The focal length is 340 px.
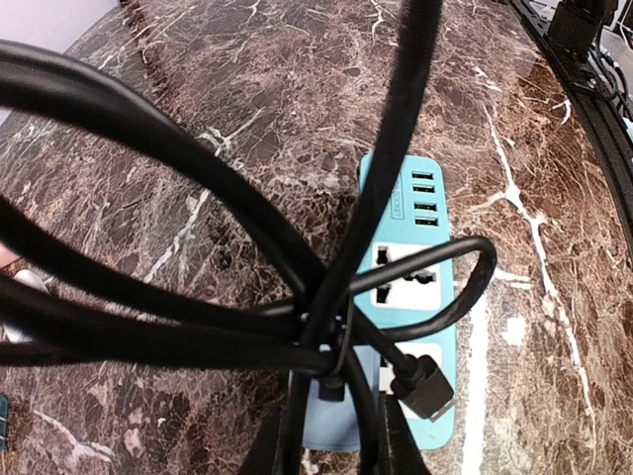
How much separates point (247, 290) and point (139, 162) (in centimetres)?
14.6

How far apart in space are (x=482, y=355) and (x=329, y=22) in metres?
0.374

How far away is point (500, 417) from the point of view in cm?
14.5

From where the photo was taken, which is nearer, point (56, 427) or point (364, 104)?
point (56, 427)

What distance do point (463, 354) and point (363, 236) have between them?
0.140m

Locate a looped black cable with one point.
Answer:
[483, 272]

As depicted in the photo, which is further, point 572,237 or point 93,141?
point 93,141

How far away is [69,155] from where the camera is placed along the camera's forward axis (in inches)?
10.21

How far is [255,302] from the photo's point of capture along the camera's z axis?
0.186 m

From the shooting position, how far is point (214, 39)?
339mm

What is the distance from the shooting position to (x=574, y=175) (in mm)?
220

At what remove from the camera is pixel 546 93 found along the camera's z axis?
0.274 meters

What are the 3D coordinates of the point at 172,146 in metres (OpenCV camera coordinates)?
(-0.019, -0.013, 0.044)

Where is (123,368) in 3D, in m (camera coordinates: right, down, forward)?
(-0.108, 0.076, 0.168)

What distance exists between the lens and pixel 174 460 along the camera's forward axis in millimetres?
143

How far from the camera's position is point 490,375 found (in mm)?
157

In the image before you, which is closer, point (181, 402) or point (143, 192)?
point (181, 402)

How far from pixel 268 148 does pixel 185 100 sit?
111mm

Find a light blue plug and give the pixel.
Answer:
[336, 417]
